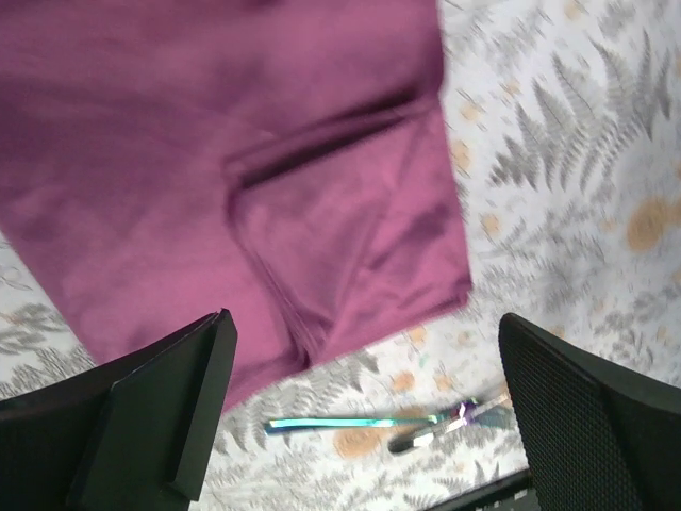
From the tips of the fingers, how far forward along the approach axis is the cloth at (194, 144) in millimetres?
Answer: 116 mm along the approach axis.
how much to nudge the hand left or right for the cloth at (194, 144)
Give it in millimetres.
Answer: Something like 89 mm left.
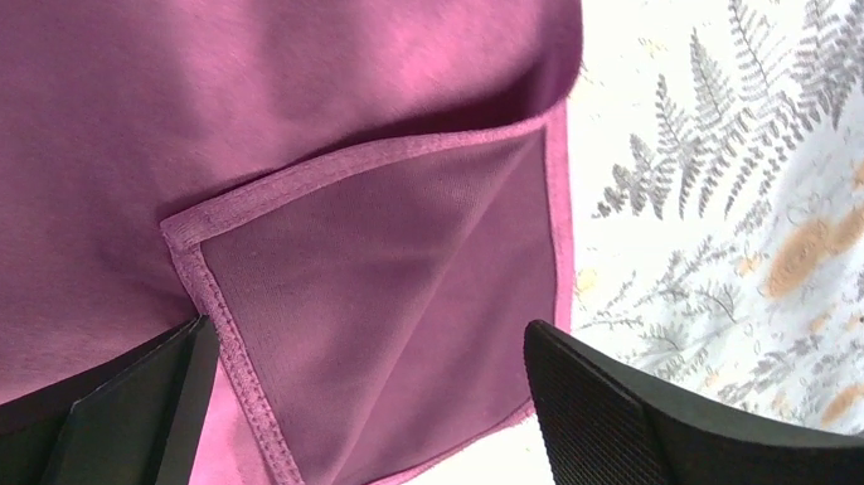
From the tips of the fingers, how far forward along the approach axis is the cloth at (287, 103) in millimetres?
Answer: 33 mm along the approach axis.
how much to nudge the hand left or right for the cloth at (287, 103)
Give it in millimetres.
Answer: Something like 19 mm left.
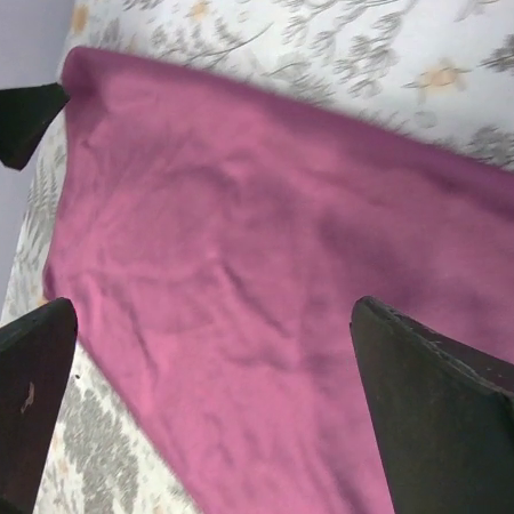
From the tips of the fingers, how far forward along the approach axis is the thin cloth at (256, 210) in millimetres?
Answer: 110 mm along the approach axis.
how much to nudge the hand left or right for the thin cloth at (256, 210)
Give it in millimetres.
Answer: Something like 23 mm right.
